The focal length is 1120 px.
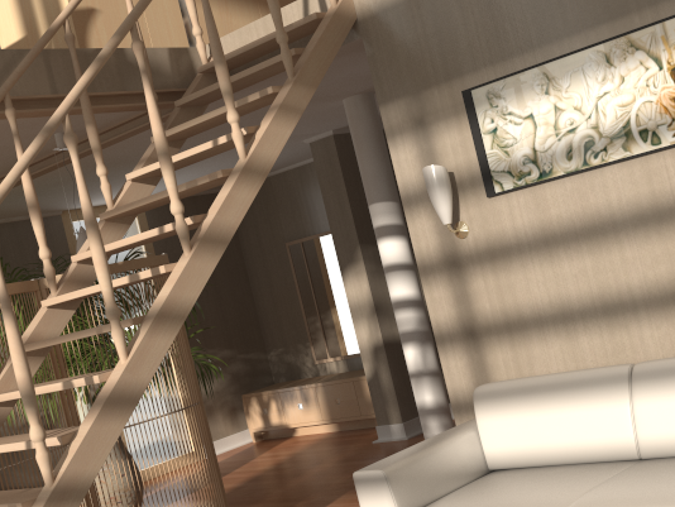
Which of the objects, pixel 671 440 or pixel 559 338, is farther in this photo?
pixel 559 338

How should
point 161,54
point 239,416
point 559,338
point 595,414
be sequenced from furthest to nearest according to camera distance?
point 239,416
point 161,54
point 559,338
point 595,414

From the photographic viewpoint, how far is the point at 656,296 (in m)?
4.60

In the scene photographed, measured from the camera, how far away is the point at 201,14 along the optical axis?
7.57m

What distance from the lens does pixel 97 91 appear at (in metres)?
5.50

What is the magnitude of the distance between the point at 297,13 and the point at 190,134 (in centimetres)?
81

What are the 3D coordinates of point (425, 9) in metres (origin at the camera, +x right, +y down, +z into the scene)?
(0.40, -1.10, 5.12)

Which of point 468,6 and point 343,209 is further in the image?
point 343,209

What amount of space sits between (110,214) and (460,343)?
1731mm

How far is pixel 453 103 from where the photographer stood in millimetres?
5097

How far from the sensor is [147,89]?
4.35 m

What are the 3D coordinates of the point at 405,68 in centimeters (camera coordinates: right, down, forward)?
(31, -85, 524)

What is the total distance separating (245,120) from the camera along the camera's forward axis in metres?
7.01

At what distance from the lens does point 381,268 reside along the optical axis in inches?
340

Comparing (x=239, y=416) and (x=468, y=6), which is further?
(x=239, y=416)

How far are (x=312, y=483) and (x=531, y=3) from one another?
3.91 meters

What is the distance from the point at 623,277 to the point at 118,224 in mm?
2302

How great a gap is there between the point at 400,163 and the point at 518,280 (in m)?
0.81

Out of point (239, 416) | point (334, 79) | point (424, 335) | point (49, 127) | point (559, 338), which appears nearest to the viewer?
point (49, 127)

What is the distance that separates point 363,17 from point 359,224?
3.33 metres

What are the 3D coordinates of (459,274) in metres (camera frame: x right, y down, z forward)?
(0.56, 0.10, 5.21)

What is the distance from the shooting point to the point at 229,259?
10.7 m

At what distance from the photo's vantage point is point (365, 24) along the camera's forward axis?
5351 mm
